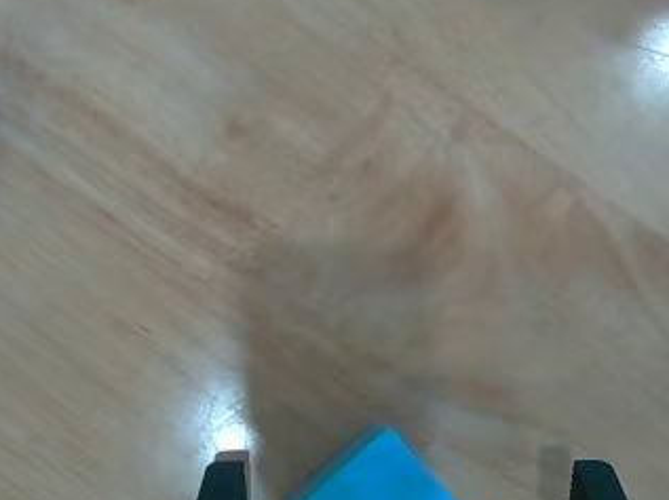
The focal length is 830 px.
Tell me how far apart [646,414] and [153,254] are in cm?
12.7

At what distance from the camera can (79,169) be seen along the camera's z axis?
0.664 ft

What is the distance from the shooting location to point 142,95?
0.207 metres

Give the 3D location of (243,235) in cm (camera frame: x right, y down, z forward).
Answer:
(-2.2, -0.4, 20.3)

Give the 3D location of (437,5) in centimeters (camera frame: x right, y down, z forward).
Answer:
(2.7, -6.4, 21.6)

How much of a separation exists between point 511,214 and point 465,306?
0.027 meters

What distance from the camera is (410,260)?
20.4 centimetres

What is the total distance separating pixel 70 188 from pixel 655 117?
0.150 meters

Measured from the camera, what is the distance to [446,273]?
8.05 inches

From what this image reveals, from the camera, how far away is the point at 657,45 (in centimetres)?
21.9

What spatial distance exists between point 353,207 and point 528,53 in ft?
0.204

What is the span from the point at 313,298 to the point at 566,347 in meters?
0.064

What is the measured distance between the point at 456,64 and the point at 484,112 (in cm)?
1.5

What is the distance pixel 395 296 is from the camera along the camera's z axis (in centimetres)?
20.3

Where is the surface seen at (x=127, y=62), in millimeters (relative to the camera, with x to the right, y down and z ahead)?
(-51, -47, 208)

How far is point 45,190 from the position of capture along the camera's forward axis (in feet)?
0.660

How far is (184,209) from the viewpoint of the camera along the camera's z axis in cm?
20.3

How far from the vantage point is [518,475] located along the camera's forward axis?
0.197 meters

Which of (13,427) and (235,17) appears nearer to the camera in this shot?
(13,427)
